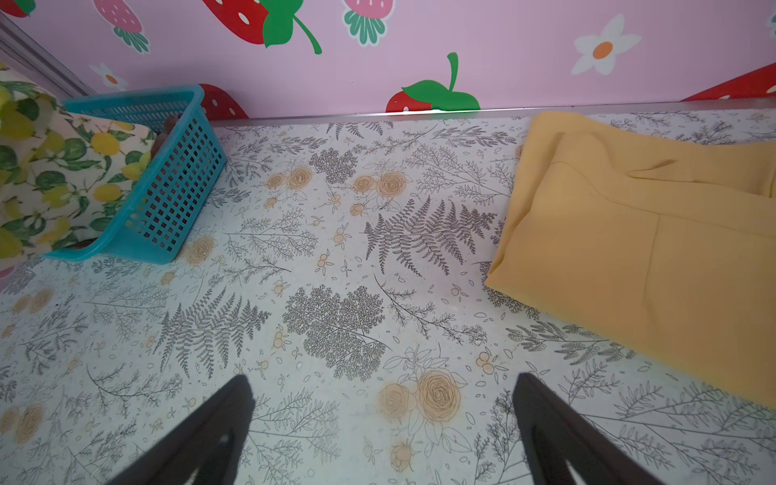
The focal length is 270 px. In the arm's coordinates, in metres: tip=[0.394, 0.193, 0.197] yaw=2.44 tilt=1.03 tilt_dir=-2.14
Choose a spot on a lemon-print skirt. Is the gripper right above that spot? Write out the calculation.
Lemon-print skirt: at (74, 160)
Spot straight below the gripper: (426, 405)
Offset right in the image ≈ -0.367 m
Offset up in the image ≈ 0.229 m
Image right, in the arm's axes = (cos(yaw), sin(yaw)) = (cos(2.44), sin(2.44)) = (-0.764, 0.645)
Image up, in the arm's axes = (-sin(yaw), cos(yaw)) = (-0.645, -0.764)
Move = offset right × image right + offset up × image up = -0.367 × (-0.764, 0.645) + 0.229 × (-0.645, -0.764) = (0.133, -0.412) m
Target = tip + move = (0.394, 0.193) + (0.133, -0.412) = (0.527, -0.219) m
Distance to move = √(0.133² + (-0.412)²) = 0.433 m
Lined up (within 0.02 m)? 0.433 ≥ 0.02, so no
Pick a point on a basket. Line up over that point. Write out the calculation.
Basket: at (146, 231)
Spot straight below the gripper: (426, 405)
Offset right in the image ≈ -0.327 m
Offset up in the image ≈ 0.181 m
Image right, in the arm's axes = (cos(yaw), sin(yaw)) = (cos(2.44), sin(2.44)) = (-0.764, 0.645)
Image up, in the arm's axes = (-sin(yaw), cos(yaw)) = (-0.645, -0.764)
Move = offset right × image right + offset up × image up = -0.327 × (-0.764, 0.645) + 0.181 × (-0.645, -0.764) = (0.133, -0.349) m
Target = tip + move = (0.394, 0.193) + (0.133, -0.349) = (0.527, -0.156) m
Distance to move = √(0.133² + (-0.349)²) = 0.373 m
Lined up before moving (within 0.02 m)? 0.373 ≥ 0.02, so no
